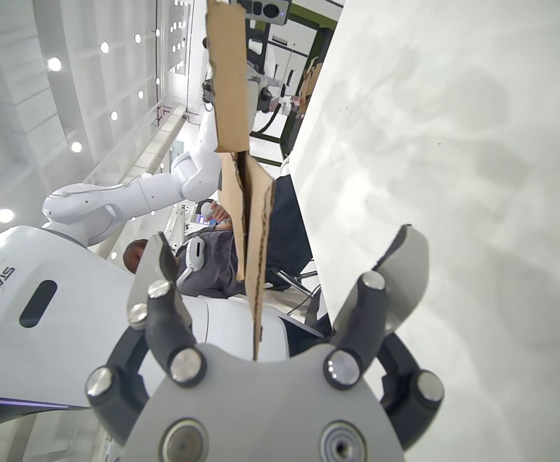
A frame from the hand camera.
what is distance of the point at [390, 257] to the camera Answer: 3.0 inches.
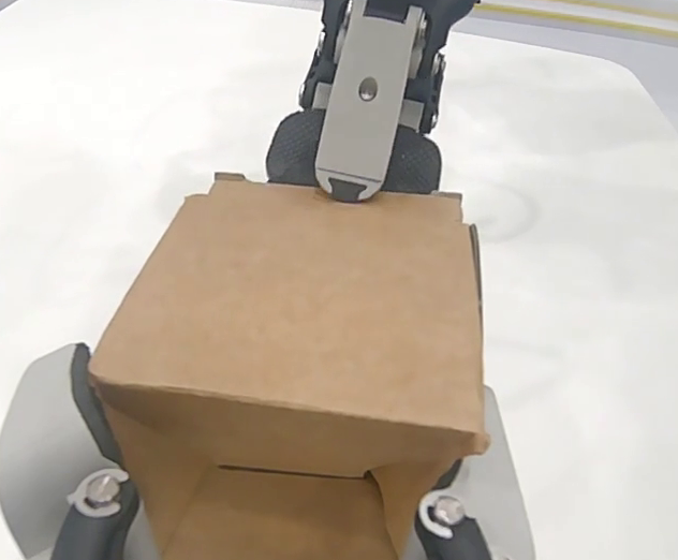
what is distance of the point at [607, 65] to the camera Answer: 21.7 inches.
